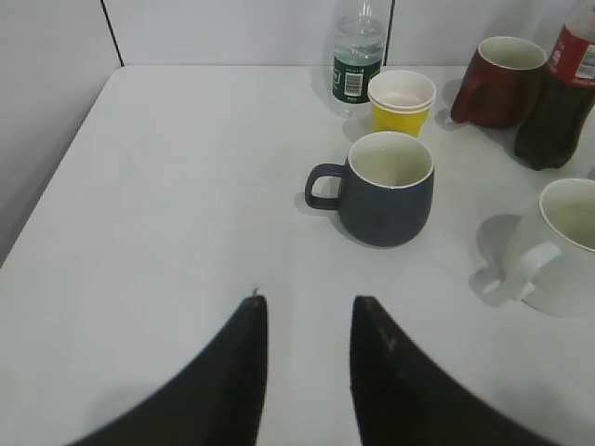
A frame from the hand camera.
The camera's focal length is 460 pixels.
From the camera's view, to catch the white mug at (555, 248) before it topples sideways into the gray cup at (384, 189), put the support on its right or left side?
[1] right [2] left
[2] left

If one sentence says the white mug at (555, 248) is not left of centre and another says the white mug at (555, 248) is not right of centre, which sentence is correct, the first or the second?
[1] the second [2] the first
[2] the first

